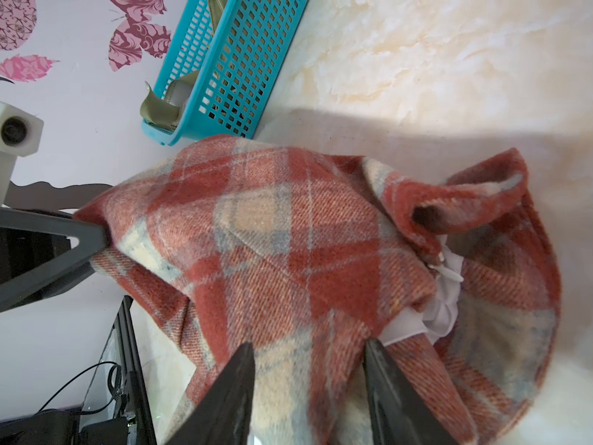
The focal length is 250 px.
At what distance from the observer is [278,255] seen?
4.90 inches

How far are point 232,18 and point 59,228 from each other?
0.27 m

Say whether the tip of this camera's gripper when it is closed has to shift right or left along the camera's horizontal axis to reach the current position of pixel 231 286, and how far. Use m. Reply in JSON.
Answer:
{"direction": "left", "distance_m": 0.038}

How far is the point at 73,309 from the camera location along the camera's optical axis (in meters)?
0.63

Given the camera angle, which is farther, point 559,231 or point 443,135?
point 443,135

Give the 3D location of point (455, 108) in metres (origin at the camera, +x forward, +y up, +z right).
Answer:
(0.178, 0.080, 0.120)

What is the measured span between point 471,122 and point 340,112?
0.429 ft

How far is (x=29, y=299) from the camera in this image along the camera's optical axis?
17.5cm

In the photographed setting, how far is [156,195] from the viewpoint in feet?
0.58

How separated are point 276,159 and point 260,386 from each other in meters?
0.12

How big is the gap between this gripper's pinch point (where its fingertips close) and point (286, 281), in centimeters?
3.0

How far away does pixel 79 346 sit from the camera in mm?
670

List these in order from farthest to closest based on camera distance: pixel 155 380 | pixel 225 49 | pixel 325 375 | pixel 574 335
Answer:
pixel 155 380, pixel 225 49, pixel 574 335, pixel 325 375

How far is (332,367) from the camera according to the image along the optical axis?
9.2 cm

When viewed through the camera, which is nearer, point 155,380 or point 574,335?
point 574,335

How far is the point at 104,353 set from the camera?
0.68m

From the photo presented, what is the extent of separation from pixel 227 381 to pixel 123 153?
0.61 metres

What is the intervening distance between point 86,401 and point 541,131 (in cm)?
98.7

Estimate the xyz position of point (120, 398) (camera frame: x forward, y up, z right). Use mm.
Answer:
(460, -286, -305)

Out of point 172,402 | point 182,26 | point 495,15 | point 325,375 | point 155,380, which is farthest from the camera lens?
point 182,26

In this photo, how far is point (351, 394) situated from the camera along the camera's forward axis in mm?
90

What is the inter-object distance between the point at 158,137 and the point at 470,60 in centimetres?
36.6

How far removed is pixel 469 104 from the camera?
171 millimetres

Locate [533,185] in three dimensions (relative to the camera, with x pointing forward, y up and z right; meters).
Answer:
(0.136, 0.020, 0.138)

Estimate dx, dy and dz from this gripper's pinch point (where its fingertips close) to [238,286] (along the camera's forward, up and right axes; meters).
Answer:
(0.028, 0.019, -0.034)

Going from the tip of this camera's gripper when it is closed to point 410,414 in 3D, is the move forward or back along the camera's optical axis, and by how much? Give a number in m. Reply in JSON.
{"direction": "back", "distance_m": 0.035}

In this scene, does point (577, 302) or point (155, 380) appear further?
point (155, 380)
